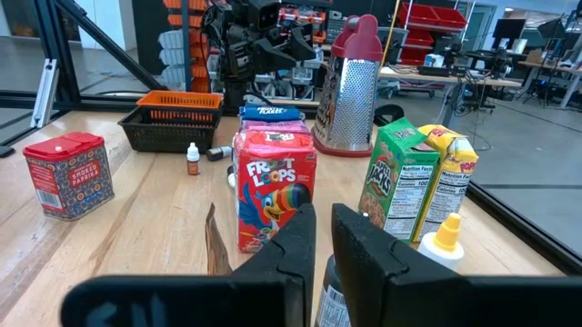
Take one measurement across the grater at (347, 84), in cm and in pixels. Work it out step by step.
True size: about 9.6 cm
Opposite edges: (325, 82), (375, 87)
Size in pixels = sqrt((375 - 325)^2 + (87 - 82)^2) = 50 px
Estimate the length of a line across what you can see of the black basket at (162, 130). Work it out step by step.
True size: about 14.1 cm
Opposite edges: (123, 128), (213, 131)
Size in pixels = sqrt((213 - 123)^2 + (131 - 128)^2) = 90 px
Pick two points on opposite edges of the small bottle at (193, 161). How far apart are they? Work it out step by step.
True size: about 4.9 cm
Opposite edges: (193, 143), (193, 174)
Size in pixels = 174 - 143 = 31 px
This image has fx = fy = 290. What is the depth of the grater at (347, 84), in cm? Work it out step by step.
Distance = focal length * true size / size in pixels = 290 * 9.6 / 50 = 55.7 cm
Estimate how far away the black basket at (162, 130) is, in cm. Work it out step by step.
Distance = focal length * true size / size in pixels = 290 * 14.1 / 90 = 45.4 cm
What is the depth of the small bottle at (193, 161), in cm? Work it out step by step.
Distance = focal length * true size / size in pixels = 290 * 4.9 / 31 = 45.8 cm
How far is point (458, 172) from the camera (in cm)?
30.2
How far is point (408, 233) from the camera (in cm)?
33.8
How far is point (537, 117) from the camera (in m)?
4.685
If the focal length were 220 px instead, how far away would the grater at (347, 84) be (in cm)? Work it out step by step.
Distance = focal length * true size / size in pixels = 220 * 9.6 / 50 = 42.2 cm
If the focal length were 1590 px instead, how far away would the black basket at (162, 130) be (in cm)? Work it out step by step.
Distance = focal length * true size / size in pixels = 1590 * 14.1 / 90 = 249.1 cm
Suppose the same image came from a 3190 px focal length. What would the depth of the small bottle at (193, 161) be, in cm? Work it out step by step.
Distance = focal length * true size / size in pixels = 3190 * 4.9 / 31 = 504.2 cm
